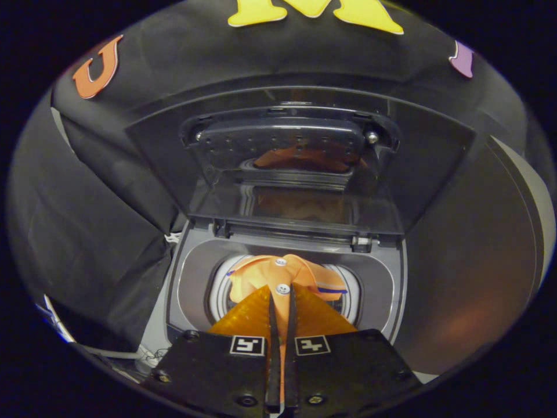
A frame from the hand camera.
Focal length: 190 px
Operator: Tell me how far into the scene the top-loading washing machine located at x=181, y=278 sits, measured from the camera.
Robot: 22.2 cm
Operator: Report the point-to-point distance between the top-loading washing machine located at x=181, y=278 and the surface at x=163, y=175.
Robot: 16.3 cm
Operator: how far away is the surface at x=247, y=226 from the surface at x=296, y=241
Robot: 7.3 cm
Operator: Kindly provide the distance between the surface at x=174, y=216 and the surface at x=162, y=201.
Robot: 15.3 cm
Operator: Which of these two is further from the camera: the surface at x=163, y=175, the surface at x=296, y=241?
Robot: The surface at x=296, y=241
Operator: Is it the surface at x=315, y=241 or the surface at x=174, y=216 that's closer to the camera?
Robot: The surface at x=315, y=241
